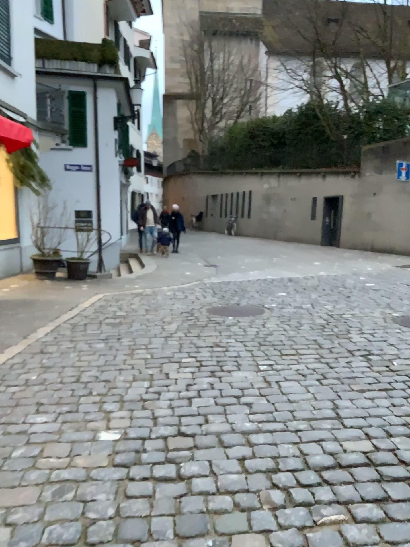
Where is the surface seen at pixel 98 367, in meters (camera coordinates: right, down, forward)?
(-0.86, 0.81, 3.70)

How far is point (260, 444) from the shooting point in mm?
2488

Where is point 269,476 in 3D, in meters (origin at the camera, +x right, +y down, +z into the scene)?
(0.31, 1.00, 2.20)

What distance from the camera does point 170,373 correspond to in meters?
3.56

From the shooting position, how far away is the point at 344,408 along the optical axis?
292cm

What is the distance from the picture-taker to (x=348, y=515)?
1.93m

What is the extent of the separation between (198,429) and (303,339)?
208cm

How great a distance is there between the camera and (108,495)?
206 centimetres

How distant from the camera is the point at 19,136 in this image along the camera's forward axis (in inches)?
136

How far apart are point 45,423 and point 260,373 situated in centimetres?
162

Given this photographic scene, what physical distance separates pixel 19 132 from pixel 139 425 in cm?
234

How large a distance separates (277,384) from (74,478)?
164 cm

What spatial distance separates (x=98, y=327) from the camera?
492 cm

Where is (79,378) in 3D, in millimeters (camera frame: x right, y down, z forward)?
(-946, 837, 3461)

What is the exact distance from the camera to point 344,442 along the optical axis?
2.50 metres

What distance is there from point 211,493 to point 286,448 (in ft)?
1.80

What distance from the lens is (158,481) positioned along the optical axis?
217 centimetres
